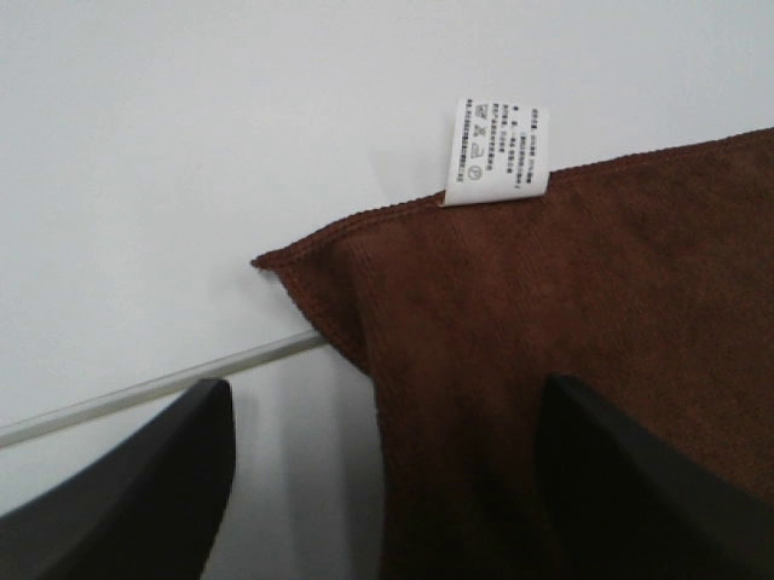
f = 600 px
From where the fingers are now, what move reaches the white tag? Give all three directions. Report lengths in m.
0.031 right, 0.043 up, 0.060 forward
